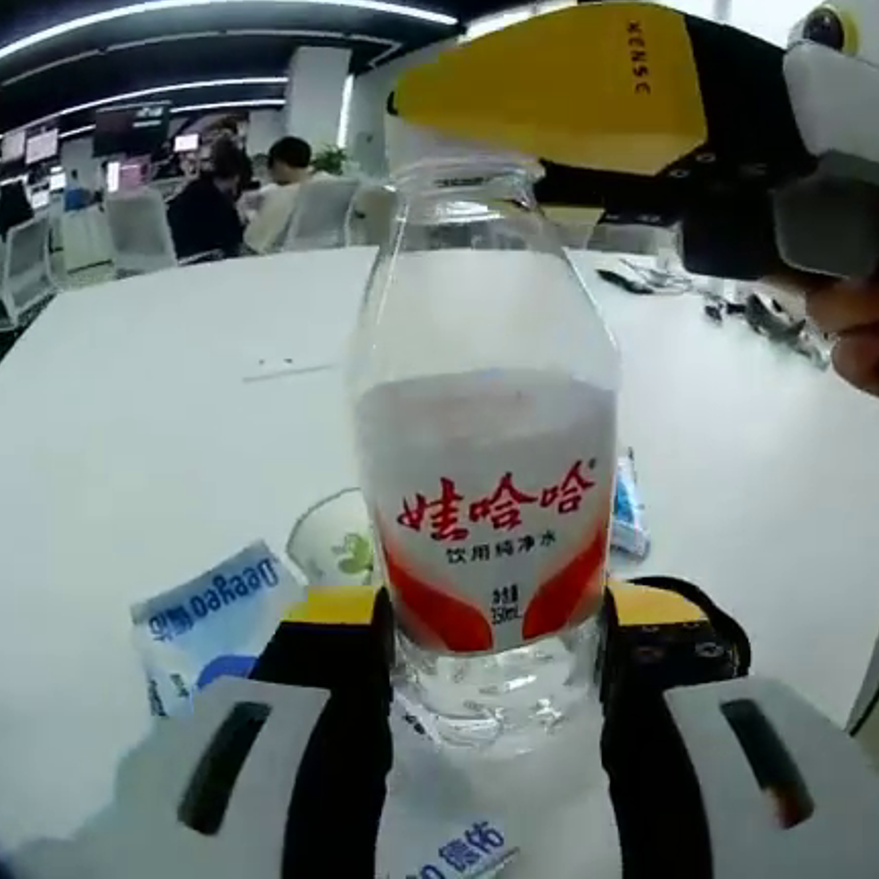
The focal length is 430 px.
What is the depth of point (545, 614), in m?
0.08
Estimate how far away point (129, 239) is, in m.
1.42
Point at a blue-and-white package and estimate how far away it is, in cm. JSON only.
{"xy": [200, 633], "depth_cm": 17.5}
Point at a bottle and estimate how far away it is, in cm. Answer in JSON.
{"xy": [486, 359], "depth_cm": 6.7}
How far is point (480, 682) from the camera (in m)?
0.09
